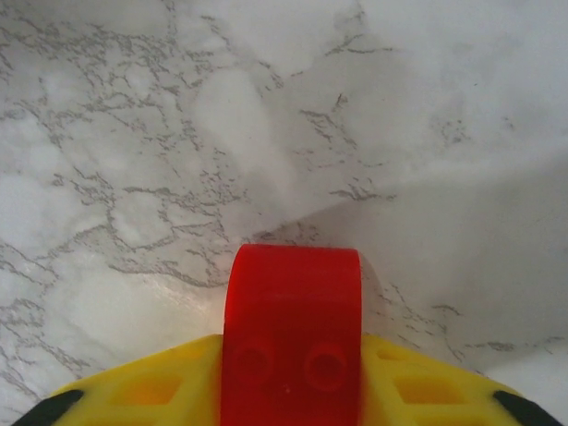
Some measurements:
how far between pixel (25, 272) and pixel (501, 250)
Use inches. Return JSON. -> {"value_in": 5.5}
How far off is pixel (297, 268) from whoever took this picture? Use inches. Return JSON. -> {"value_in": 3.4}
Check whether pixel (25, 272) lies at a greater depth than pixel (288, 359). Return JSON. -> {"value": true}
